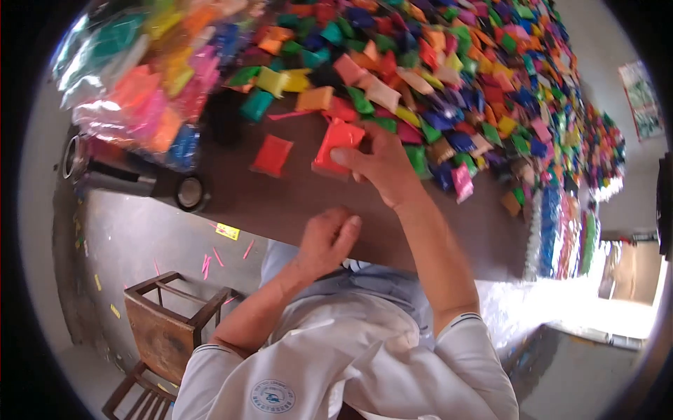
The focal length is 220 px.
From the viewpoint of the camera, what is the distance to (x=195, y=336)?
468 mm

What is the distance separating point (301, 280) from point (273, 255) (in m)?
0.175

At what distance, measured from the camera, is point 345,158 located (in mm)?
244

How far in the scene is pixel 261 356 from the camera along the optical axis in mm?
223

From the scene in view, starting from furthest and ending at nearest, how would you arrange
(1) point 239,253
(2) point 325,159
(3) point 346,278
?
(1) point 239,253 → (3) point 346,278 → (2) point 325,159

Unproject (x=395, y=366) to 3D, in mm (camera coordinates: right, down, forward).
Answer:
(60, 201, 210)

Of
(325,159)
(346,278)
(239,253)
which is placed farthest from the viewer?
(239,253)

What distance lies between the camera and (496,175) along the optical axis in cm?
41.6

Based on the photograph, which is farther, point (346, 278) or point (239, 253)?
point (239, 253)

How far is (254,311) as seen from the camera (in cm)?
28.4

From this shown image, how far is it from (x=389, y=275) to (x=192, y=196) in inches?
18.10

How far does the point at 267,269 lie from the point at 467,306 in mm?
415

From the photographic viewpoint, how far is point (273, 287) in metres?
0.301

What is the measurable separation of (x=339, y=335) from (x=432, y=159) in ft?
1.164

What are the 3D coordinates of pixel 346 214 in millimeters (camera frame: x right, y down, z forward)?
(-2, 12, 307)

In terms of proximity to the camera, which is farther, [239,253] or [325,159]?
[239,253]

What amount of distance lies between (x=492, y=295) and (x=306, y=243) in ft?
2.223

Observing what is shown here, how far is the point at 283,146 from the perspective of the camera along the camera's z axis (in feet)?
1.122

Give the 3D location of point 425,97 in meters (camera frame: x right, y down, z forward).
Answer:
(0.156, -0.218, 0.369)

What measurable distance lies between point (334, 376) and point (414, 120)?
42.7 cm

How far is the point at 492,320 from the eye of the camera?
22.04 inches

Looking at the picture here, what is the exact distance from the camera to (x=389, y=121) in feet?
1.210
